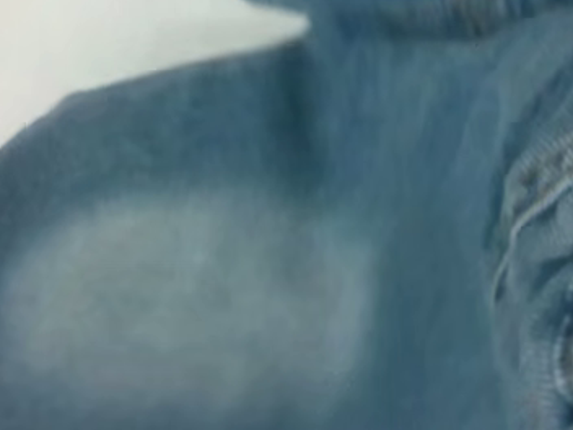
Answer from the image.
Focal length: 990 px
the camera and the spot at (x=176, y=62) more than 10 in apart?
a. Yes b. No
a

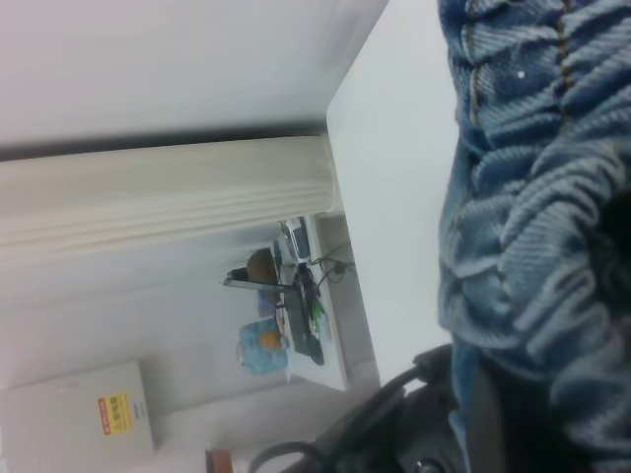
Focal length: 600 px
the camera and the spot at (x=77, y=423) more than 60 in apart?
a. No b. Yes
b

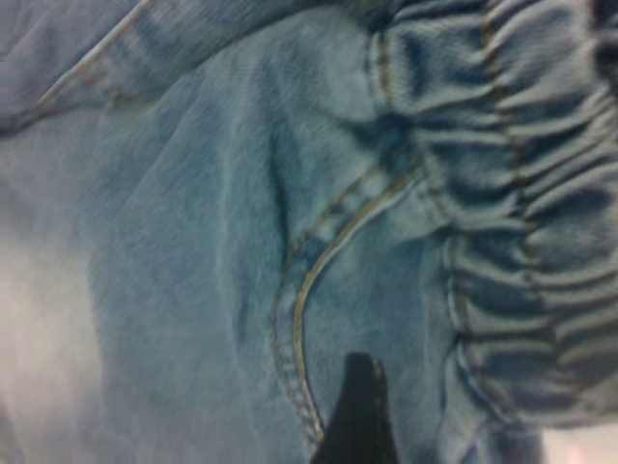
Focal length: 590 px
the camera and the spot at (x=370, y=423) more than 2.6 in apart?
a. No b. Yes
b

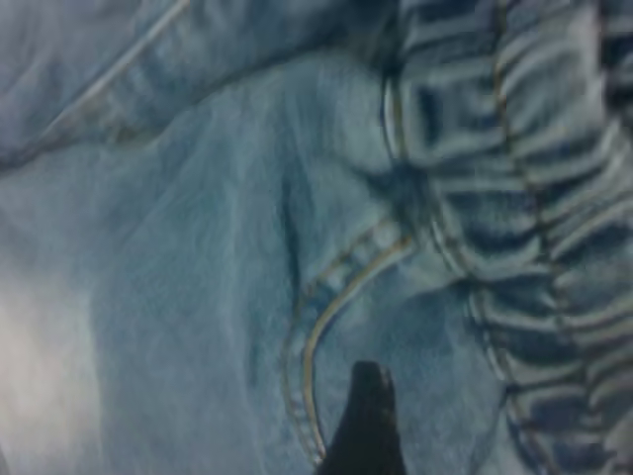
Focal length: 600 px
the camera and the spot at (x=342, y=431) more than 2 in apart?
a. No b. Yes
b

